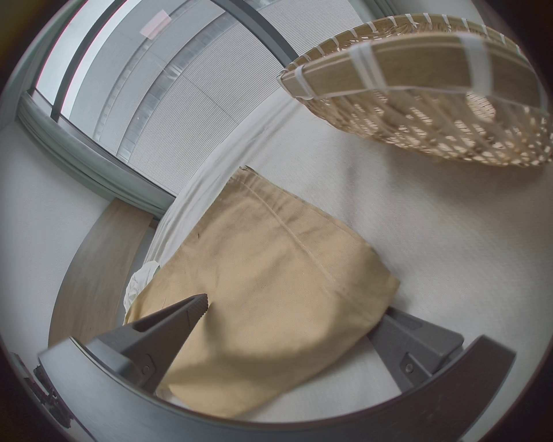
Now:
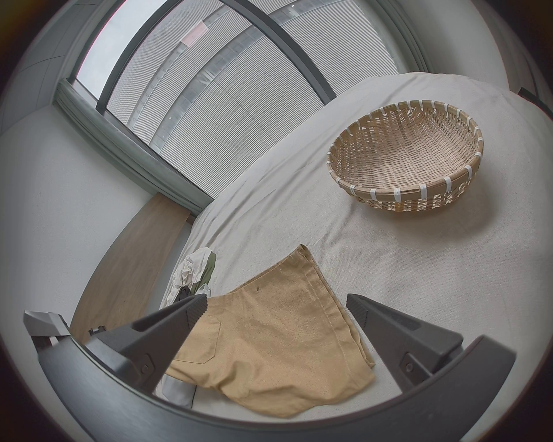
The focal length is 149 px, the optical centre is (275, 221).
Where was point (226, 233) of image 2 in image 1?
[172, 240]
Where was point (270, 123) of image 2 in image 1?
[232, 104]
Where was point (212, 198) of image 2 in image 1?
[175, 197]
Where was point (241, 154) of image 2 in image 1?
[201, 142]
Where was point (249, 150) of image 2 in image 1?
[210, 137]
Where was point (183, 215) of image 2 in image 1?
[144, 221]
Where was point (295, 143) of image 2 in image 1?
[256, 116]
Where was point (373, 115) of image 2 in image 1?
[359, 31]
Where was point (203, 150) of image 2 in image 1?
[158, 142]
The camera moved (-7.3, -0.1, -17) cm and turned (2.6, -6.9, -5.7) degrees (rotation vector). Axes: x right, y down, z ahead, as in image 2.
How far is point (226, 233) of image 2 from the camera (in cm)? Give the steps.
Match in image 1: (172, 240)
Lens distortion: too large to triangulate
Depth by eye ≈ 63.1 cm
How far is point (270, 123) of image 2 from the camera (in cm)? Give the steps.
Match in image 1: (232, 104)
Lens distortion: too large to triangulate
Depth by eye ≈ 106.5 cm
